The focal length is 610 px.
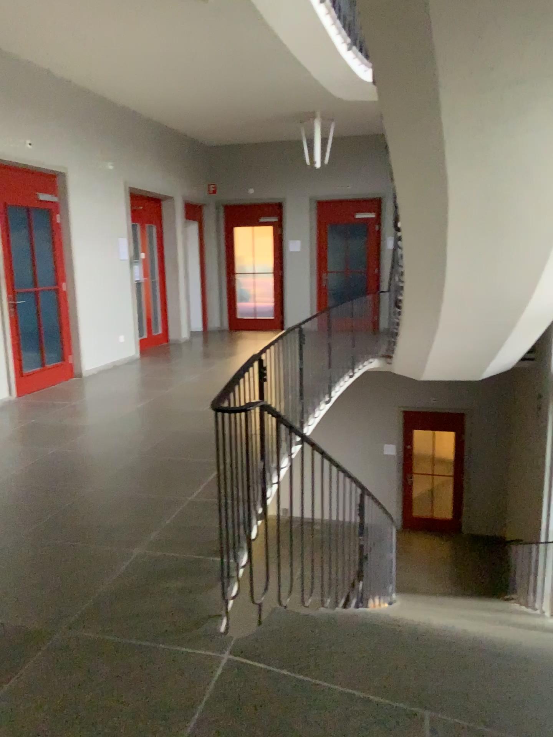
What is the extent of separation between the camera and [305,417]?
488 cm

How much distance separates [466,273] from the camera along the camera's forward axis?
483 cm

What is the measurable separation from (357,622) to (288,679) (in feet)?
1.43

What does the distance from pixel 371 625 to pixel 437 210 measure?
2.97m

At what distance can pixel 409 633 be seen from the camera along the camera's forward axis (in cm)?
235

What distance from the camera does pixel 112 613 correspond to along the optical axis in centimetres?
250

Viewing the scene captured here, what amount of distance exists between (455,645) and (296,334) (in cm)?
277

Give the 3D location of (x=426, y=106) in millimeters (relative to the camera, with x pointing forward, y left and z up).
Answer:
(3516, -872, 1467)

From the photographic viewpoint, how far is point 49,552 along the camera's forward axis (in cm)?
301

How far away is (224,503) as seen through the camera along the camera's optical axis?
8.03 feet

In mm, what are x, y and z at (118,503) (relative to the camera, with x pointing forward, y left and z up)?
(3568, 921, -841)

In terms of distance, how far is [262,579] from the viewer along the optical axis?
283 cm

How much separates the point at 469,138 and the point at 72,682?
343cm

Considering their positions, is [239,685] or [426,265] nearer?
[239,685]

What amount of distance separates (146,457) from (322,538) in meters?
1.67

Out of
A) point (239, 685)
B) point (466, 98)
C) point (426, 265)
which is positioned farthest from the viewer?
point (426, 265)

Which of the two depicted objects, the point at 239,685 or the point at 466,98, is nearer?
the point at 239,685

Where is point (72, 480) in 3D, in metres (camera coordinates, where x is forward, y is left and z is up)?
(3.93, 1.31, -0.78)

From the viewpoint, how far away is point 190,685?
2.08 metres

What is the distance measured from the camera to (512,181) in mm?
3959

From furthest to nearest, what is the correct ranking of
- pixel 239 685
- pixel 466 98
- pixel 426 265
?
pixel 426 265, pixel 466 98, pixel 239 685

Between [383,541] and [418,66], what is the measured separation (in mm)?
3306
